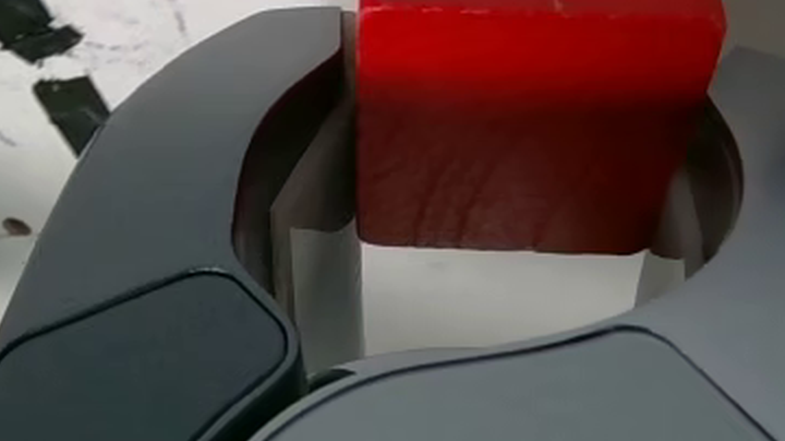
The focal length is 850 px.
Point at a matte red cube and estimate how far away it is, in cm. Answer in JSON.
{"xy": [544, 20], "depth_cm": 8.7}
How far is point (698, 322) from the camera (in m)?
0.065
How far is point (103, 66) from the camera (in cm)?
21.2
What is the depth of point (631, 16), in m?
0.086
